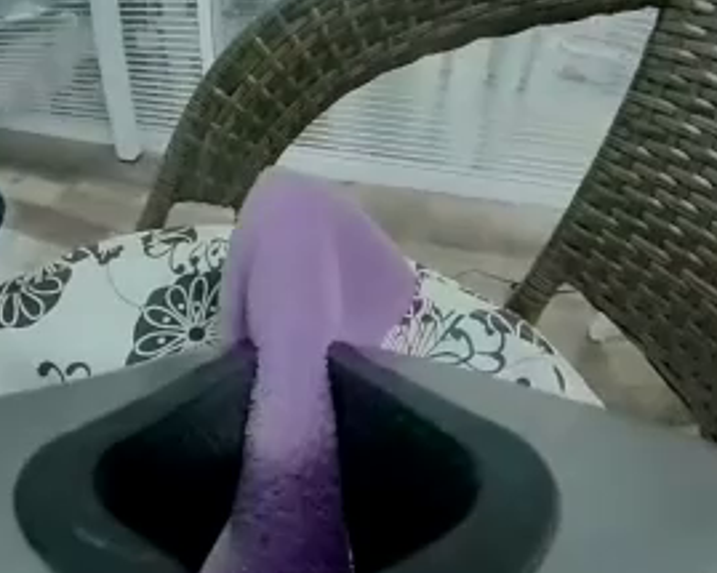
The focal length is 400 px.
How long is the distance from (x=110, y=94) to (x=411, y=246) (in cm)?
83.4

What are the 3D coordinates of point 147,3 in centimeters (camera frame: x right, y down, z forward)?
(-50.2, -65.2, 70.9)

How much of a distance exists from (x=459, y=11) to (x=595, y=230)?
0.16 meters

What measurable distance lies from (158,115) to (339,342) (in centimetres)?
107.3

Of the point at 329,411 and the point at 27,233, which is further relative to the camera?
the point at 27,233

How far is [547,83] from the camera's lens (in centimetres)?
85.2

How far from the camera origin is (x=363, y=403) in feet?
0.32

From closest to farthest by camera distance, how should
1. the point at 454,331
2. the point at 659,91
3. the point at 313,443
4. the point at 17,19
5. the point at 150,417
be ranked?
1. the point at 150,417
2. the point at 313,443
3. the point at 659,91
4. the point at 454,331
5. the point at 17,19

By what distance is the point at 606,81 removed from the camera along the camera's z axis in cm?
82.7

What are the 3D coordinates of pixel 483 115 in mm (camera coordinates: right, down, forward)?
(323, -402, 929)

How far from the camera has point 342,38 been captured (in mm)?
228

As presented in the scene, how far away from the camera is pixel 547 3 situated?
19.0 centimetres

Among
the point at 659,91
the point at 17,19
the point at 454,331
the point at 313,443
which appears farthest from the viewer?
the point at 17,19

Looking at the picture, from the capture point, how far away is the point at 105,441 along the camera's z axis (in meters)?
0.06

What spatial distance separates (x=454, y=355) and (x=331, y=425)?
0.16 m

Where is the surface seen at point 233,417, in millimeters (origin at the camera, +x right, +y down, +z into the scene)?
(-29, 32, 98)

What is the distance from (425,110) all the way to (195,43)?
0.60 metres

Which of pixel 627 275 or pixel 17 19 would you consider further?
pixel 17 19

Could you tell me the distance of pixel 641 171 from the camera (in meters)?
0.20

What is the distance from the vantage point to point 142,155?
37.74 inches

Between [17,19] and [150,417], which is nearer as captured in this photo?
[150,417]

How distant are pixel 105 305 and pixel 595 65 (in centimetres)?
105.6

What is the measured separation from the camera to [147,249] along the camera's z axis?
0.811 feet
